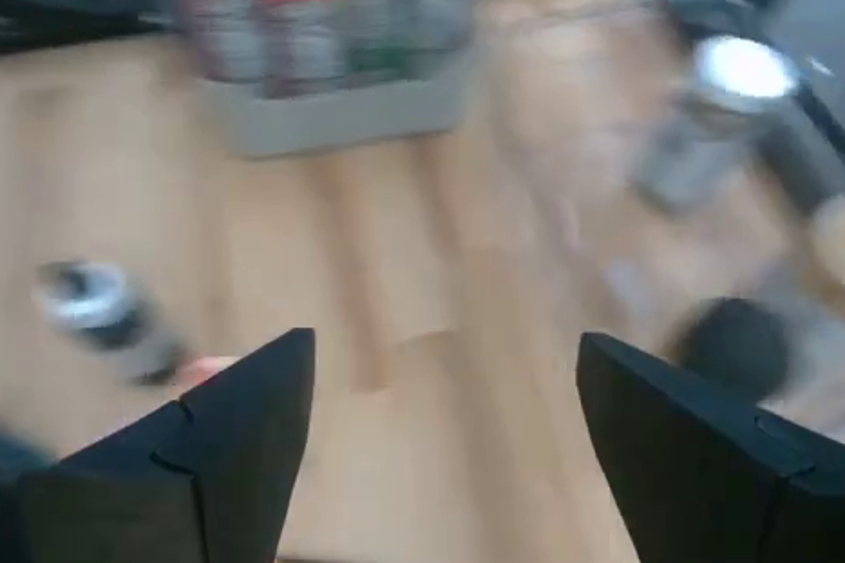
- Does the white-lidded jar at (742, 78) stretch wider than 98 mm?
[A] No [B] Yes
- A
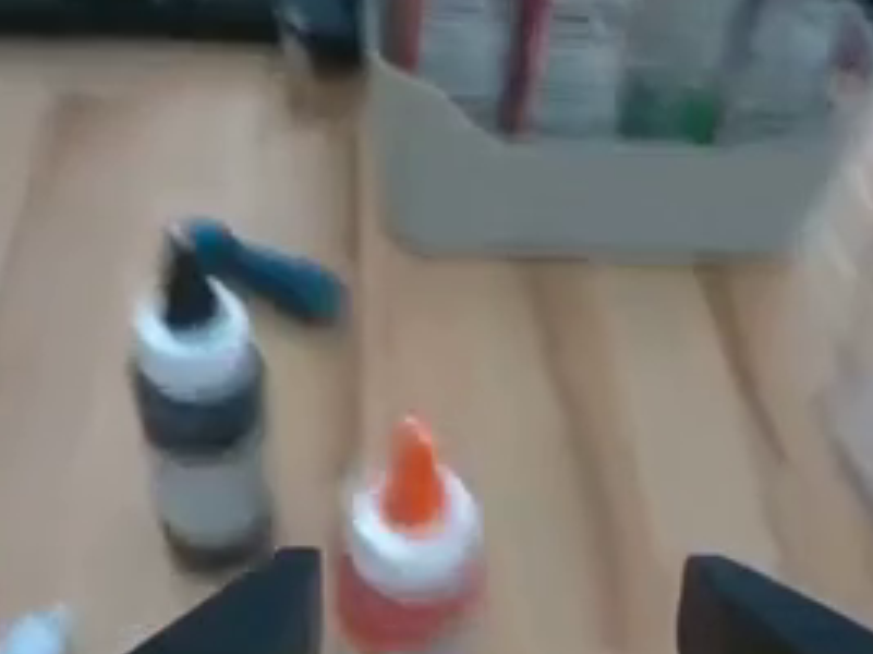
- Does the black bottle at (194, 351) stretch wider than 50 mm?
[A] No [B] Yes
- A
